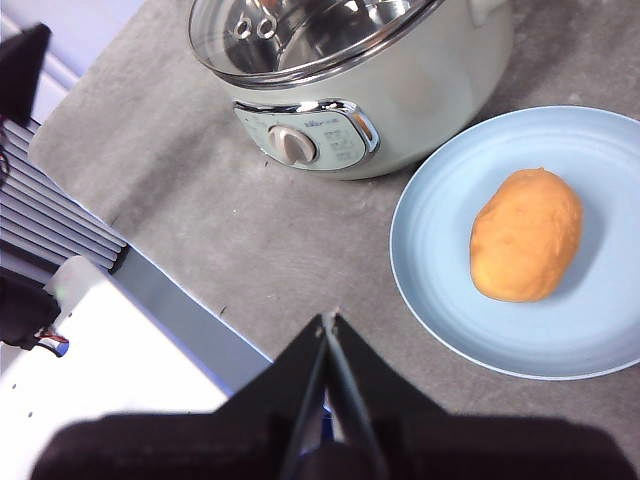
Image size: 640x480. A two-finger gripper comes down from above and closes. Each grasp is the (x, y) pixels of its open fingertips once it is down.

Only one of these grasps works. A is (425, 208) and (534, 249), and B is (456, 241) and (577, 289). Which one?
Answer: B

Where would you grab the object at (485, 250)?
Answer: [[467, 220], [592, 264]]

